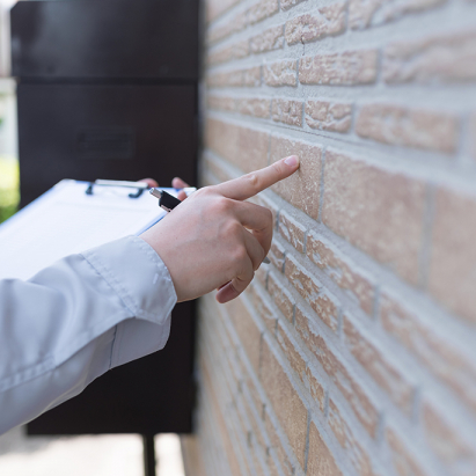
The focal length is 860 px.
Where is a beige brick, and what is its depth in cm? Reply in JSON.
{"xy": [375, 211], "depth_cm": 63.3}
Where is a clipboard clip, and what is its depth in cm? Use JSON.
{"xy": [121, 184], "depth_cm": 101.9}
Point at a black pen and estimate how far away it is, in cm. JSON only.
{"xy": [174, 204], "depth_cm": 81.0}
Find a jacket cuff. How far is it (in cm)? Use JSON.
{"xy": [136, 277], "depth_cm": 69.9}
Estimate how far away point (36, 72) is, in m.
1.35
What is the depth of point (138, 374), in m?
1.43
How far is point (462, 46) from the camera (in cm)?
54.3
